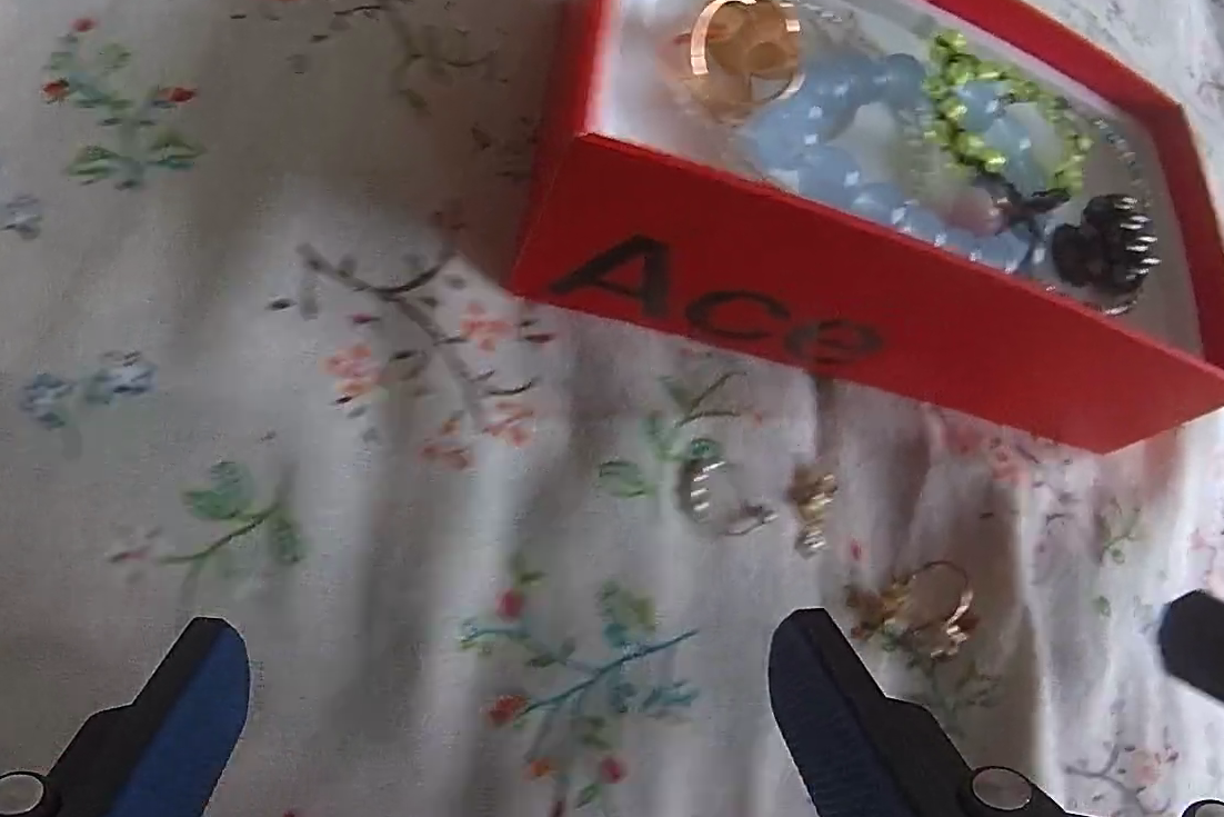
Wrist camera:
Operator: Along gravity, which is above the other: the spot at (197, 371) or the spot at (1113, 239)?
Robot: The spot at (1113, 239)
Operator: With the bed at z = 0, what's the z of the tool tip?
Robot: 15 mm
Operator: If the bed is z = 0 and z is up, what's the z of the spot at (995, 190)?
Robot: 48 mm
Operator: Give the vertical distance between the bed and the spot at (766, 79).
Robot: 42 mm
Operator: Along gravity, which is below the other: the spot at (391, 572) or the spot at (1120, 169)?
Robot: The spot at (391, 572)
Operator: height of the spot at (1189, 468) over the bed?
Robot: 18 mm
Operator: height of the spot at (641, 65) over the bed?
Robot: 35 mm
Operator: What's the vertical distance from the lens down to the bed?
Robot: 145 mm
